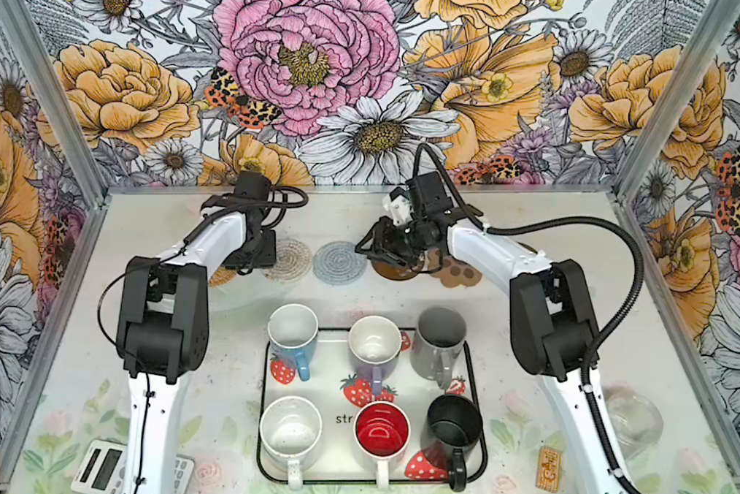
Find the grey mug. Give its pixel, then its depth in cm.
(441, 329), 90.8 cm
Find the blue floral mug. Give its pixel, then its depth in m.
(292, 328), 0.942 m
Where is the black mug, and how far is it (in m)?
(455, 422), 0.880 m
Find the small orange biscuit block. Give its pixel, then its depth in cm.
(548, 477), 83.1 cm
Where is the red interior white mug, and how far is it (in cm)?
(382, 430), 87.1 cm
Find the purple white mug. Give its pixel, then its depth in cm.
(376, 340), 93.1 cm
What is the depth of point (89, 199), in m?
1.262
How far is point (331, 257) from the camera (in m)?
1.115
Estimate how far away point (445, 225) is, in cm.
84.3
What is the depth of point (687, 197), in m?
1.074
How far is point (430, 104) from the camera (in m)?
1.120
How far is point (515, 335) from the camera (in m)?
0.710
